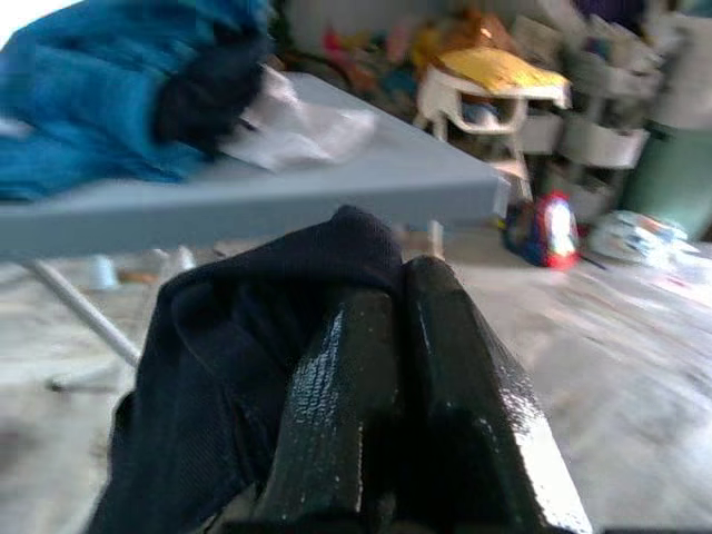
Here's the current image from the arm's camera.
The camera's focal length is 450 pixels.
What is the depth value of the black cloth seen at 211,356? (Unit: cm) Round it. It's 10 centimetres away.
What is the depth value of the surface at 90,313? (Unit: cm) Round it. It's 63 centimetres away.
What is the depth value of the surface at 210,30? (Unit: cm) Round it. It's 41 centimetres away.
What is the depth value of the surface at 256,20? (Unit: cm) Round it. It's 45 centimetres away.
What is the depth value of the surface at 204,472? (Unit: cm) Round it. It's 8 centimetres away.
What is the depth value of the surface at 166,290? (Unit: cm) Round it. It's 11 centimetres away.
